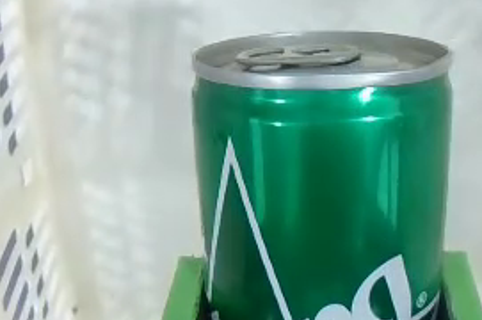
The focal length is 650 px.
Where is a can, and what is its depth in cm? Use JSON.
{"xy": [322, 128], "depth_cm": 10.8}
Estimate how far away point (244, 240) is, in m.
0.115
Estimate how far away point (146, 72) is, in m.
0.261
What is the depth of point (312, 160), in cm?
10.8
